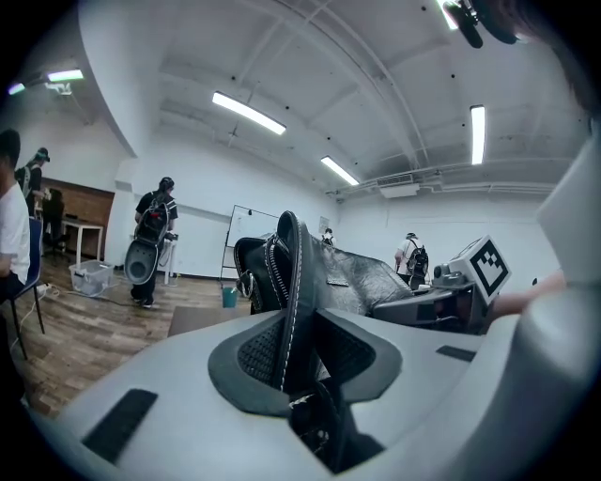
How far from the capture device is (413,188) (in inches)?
109.66

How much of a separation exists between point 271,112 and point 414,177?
3478 mm

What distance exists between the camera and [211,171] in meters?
2.660

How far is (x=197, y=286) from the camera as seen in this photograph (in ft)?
7.457

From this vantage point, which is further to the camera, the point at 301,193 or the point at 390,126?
the point at 301,193

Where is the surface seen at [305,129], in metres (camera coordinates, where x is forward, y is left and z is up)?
(2.492, -0.089, 2.251)

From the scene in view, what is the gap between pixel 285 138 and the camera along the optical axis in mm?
2762

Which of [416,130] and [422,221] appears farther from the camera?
[422,221]

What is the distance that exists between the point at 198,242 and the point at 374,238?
15.078ft

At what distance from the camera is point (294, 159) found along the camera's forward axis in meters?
3.417

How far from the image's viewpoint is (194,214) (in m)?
2.552

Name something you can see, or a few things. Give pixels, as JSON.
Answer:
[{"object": "backpack", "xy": [290, 272]}]

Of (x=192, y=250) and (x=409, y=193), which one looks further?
(x=409, y=193)

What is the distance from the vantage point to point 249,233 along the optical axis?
3.085 metres

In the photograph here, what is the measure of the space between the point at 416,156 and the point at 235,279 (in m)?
4.870

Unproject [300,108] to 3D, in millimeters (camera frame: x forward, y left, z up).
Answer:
(2038, 7, 2363)

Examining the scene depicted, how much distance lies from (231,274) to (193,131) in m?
3.410

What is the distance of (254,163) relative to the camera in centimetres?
323.2
